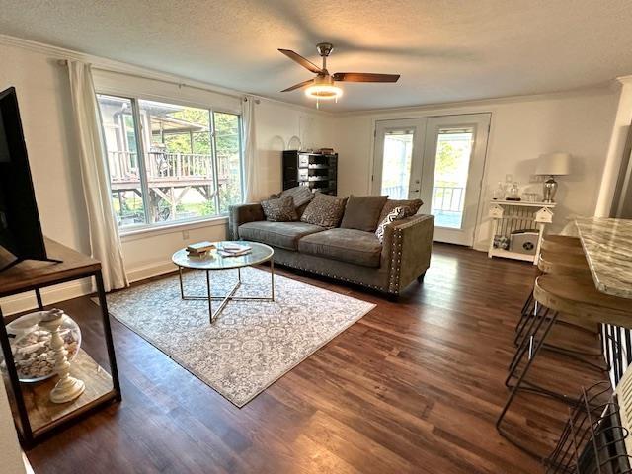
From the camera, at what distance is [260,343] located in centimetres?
224

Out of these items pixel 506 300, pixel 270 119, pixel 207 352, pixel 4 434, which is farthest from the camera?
pixel 270 119

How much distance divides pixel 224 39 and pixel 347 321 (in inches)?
99.8

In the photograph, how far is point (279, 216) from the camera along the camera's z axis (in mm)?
4188

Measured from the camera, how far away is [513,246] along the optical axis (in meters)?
4.41

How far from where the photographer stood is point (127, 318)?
8.49 feet

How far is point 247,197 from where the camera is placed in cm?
460

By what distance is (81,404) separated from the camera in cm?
160

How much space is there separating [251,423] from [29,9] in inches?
116

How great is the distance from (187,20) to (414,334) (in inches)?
113

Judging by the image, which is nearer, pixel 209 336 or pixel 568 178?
pixel 209 336

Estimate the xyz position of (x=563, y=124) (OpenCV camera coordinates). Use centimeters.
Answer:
(336, -152, 413)

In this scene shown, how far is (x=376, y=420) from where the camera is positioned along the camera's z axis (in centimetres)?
159

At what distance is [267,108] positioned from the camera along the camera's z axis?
4762 millimetres

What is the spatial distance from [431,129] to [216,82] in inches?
136

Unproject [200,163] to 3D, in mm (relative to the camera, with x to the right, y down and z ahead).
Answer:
(-1559, -997, 4125)

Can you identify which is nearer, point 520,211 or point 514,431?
point 514,431

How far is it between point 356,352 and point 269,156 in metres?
3.65

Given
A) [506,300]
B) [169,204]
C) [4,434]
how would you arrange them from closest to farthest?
[4,434], [506,300], [169,204]

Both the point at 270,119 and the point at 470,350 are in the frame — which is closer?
the point at 470,350

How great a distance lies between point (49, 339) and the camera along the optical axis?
165cm

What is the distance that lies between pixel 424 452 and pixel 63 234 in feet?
11.4

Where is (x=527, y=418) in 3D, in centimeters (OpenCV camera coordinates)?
(112, 96, 161)
